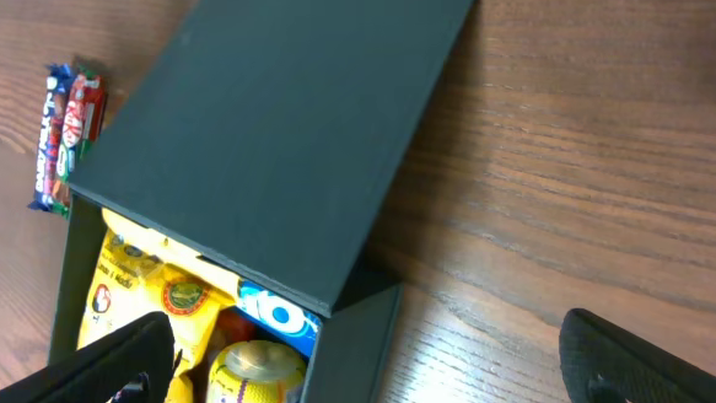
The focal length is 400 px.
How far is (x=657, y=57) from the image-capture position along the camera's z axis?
6.70 inches

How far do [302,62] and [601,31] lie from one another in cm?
14.8

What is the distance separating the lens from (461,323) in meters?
0.212

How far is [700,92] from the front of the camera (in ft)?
0.536

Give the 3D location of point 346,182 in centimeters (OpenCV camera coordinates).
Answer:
(-0.5, -0.8, 17.7)

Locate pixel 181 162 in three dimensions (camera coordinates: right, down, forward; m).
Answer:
(-0.097, -0.021, 0.218)

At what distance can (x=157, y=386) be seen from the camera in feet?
0.295

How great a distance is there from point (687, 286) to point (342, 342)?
14.9 centimetres

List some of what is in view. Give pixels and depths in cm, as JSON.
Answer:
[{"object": "lid", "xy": [303, 123], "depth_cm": 20.0}, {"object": "bars", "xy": [63, 136], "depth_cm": 35.9}, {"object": "container", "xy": [359, 344], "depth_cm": 19.6}]

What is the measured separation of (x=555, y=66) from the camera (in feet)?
0.620

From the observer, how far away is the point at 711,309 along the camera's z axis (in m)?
0.163

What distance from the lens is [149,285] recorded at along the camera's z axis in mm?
238

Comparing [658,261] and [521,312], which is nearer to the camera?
[658,261]

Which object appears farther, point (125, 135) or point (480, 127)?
point (125, 135)

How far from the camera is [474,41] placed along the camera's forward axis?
207 millimetres

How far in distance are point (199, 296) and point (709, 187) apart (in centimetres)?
25.5

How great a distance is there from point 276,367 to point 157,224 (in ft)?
0.342

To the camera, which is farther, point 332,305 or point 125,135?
point 125,135
